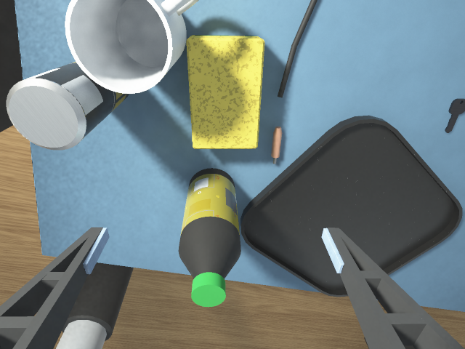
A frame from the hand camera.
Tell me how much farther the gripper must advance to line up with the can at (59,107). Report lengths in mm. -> The can at (59,107) is 102mm ahead.
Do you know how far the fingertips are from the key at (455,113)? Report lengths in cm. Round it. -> Around 38cm, I'd say.
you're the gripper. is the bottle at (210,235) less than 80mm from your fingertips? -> No.
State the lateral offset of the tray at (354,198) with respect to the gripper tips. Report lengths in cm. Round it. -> Maybe 19cm to the right.
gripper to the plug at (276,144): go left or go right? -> Should be right.
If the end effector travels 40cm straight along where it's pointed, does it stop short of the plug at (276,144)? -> No.
